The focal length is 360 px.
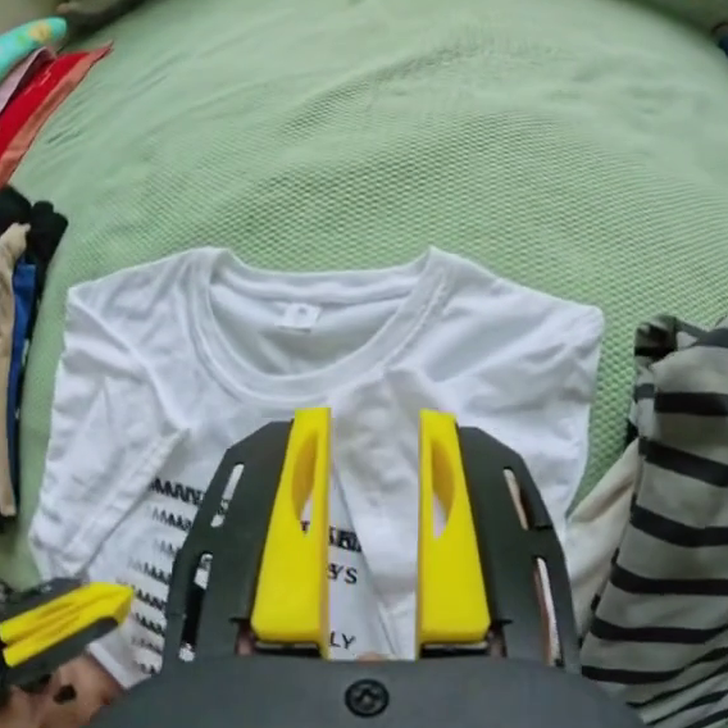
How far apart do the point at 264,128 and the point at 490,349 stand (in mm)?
344

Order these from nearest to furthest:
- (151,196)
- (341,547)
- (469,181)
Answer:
(341,547), (469,181), (151,196)

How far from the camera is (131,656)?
0.746 ft

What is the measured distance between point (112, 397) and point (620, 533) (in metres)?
0.418

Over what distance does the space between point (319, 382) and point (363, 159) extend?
222mm

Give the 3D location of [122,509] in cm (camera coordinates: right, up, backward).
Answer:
(-22.2, -12.2, -26.4)

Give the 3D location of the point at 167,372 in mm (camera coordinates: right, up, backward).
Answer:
(-172, -2, -290)

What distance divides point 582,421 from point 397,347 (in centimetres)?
14.3

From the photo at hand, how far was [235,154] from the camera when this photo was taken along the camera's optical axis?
13.84 inches

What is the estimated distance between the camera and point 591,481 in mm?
216

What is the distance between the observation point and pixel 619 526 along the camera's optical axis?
17.2cm

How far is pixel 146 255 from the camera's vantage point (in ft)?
1.067

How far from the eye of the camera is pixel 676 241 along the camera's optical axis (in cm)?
26.5

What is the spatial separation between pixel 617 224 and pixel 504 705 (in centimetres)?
37.0

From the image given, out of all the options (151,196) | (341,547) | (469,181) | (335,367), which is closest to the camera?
(341,547)

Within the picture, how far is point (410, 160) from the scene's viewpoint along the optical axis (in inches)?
12.48

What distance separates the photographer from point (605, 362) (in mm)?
239

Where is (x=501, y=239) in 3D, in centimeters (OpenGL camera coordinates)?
(11.2, 10.7, -28.0)

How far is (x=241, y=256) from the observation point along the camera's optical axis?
0.309 metres

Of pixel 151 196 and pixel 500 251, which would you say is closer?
pixel 500 251

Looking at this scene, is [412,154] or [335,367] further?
[412,154]

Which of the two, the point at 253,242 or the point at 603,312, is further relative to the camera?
the point at 253,242

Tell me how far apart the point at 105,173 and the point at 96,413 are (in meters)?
0.339
